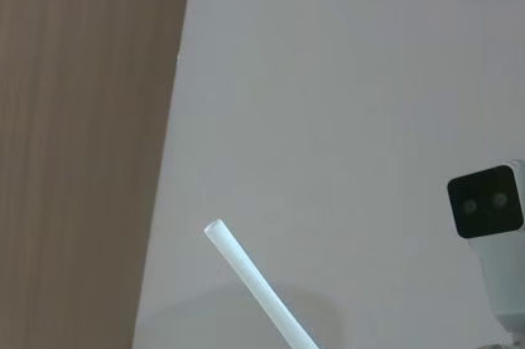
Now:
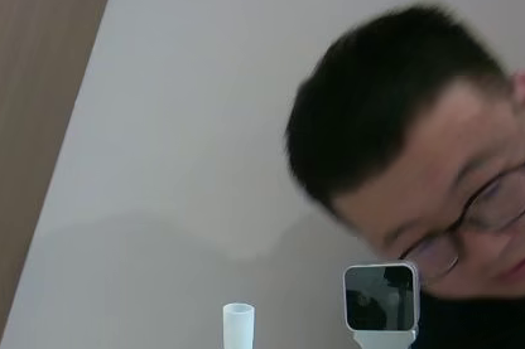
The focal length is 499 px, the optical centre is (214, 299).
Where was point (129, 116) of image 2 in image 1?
[229, 70]
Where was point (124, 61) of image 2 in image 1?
[217, 14]
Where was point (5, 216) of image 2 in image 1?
[126, 190]
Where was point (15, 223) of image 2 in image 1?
[136, 196]
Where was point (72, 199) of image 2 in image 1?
[185, 164]
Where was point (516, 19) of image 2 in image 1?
out of view
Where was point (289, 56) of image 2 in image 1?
out of view
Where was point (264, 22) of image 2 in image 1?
out of view
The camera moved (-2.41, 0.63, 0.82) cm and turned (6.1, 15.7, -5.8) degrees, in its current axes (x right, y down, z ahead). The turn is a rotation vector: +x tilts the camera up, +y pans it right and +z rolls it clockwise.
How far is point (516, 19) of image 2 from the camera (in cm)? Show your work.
In image 1: out of view, so can't triangulate
Estimated depth ≈ 66.6 cm
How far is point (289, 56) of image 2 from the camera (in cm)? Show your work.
In image 1: out of view, so can't triangulate
Estimated depth ≈ 70.1 cm
